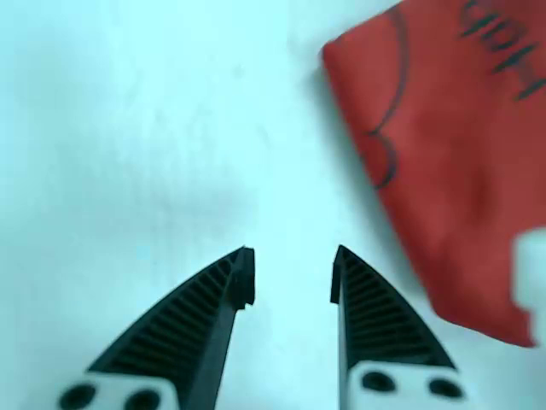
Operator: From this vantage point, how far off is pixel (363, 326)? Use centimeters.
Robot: 9.2 cm
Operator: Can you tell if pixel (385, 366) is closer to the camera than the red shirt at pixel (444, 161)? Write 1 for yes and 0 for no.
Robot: 1
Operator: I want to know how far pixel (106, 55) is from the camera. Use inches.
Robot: 7.4 in
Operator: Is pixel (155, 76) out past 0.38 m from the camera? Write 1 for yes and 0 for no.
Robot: 0
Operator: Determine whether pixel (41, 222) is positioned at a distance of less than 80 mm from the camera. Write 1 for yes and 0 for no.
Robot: 0
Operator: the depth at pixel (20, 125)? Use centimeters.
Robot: 19.4 cm
